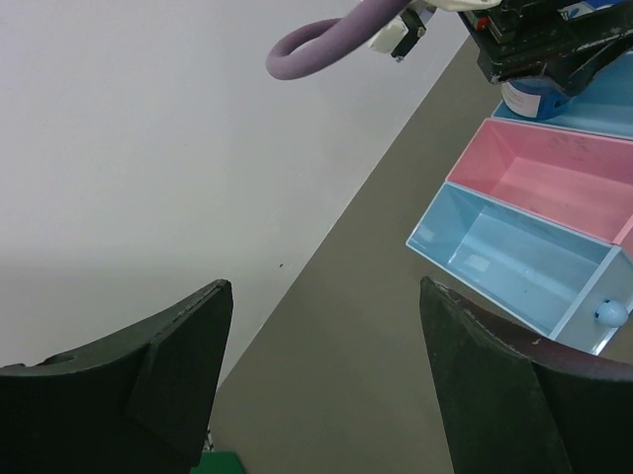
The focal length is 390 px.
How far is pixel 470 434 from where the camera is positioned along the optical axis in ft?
0.32

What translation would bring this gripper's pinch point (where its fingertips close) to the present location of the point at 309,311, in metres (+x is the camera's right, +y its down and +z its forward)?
(-0.019, 0.089, 0.416)

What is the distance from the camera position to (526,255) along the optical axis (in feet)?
1.19

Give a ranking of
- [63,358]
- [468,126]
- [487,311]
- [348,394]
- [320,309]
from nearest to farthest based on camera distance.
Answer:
[63,358]
[487,311]
[348,394]
[468,126]
[320,309]

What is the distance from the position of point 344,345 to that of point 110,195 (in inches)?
13.40

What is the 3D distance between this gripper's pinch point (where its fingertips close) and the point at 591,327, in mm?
236

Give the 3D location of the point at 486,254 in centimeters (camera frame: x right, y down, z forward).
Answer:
(16.8, 1.7, 39.4)

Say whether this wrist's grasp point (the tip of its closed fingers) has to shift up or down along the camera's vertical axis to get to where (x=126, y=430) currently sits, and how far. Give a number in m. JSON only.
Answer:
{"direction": "down", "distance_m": 0.017}

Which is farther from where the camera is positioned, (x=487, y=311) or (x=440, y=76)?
(x=440, y=76)

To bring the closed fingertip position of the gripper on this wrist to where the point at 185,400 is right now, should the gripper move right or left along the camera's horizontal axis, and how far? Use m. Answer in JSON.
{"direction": "left", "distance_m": 0.037}

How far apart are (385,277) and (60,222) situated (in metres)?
0.40

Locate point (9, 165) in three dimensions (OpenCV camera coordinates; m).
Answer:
(-0.333, -0.077, 0.408)

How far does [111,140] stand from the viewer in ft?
1.44

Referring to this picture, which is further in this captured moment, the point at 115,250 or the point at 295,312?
the point at 295,312

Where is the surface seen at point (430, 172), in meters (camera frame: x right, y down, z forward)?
(0.143, -0.086, 0.505)

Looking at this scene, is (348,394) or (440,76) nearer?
(348,394)

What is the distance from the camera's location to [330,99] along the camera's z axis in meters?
0.52

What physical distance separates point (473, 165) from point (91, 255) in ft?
1.52

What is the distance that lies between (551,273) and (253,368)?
44.4 cm

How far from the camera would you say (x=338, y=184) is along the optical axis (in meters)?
0.58

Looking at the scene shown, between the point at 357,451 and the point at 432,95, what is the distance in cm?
48.4

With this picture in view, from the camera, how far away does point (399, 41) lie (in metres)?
0.24

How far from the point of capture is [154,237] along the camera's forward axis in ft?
1.66

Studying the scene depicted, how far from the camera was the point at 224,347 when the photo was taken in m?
0.14

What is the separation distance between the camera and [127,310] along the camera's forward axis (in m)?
0.53

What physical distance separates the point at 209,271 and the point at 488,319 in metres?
0.50

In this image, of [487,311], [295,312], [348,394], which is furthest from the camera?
[295,312]
